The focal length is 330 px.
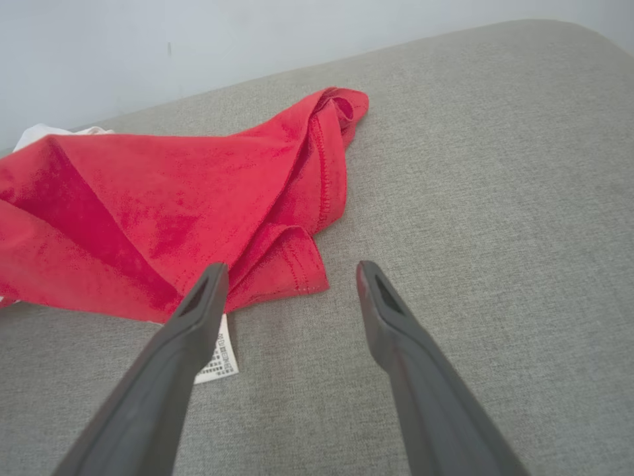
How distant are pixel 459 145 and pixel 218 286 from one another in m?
0.208

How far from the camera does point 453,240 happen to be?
0.193 meters

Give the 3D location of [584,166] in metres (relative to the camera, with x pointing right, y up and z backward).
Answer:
(0.173, 0.046, -0.217)

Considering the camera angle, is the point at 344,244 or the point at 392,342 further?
the point at 344,244

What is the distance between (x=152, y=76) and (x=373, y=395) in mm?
532

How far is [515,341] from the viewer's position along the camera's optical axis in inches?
6.26

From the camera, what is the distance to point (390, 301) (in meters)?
0.095

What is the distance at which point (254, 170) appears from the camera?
19.6cm

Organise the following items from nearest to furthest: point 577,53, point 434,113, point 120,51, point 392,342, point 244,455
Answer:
point 392,342
point 244,455
point 434,113
point 577,53
point 120,51

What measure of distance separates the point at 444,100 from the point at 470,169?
0.263 ft

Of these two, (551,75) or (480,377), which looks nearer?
(480,377)

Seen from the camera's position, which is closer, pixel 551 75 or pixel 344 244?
pixel 344 244

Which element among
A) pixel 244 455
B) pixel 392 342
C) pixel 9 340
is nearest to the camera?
pixel 392 342

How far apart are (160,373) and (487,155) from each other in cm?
23.7

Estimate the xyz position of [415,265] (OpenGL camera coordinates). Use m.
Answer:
(0.056, -0.016, -0.187)

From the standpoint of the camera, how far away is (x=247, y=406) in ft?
0.509

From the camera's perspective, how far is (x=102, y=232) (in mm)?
167

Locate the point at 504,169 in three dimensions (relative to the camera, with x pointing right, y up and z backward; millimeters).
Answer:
(123, 45, -221)

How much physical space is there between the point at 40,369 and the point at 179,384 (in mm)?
179

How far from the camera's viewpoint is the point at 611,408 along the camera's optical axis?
140mm

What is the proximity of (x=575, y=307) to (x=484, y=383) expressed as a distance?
0.064m

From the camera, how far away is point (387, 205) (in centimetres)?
21.3

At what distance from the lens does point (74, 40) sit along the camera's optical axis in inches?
17.06
